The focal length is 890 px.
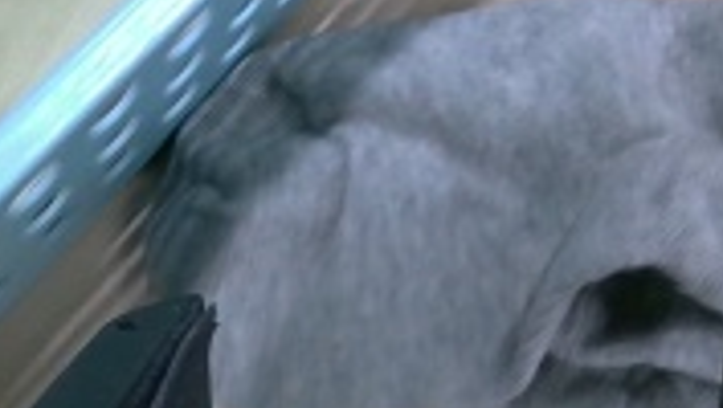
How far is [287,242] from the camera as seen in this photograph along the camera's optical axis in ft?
0.52

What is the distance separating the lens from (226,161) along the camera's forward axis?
0.529 feet

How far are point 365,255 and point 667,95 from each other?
0.06 meters

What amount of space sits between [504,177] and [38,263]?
0.08 m

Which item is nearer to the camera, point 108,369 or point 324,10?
point 108,369

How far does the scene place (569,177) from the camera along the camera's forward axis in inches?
6.19

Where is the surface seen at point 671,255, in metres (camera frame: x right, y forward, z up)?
(0.051, 0.144, -0.008)

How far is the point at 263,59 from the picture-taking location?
0.565ft

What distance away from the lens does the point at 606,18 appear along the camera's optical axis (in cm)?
16.7

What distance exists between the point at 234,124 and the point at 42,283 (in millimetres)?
46

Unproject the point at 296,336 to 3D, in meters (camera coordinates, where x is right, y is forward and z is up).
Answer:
(-0.011, 0.151, -0.023)

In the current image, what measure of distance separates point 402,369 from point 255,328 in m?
0.03

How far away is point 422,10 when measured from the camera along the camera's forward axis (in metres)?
0.20

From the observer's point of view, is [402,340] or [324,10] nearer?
[402,340]

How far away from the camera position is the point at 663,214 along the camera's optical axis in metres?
0.15

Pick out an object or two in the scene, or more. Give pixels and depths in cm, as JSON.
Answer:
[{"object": "sock", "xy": [537, 242], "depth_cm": 15.3}]

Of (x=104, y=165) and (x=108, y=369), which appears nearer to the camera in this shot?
(x=108, y=369)

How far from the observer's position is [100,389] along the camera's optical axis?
0.08 m
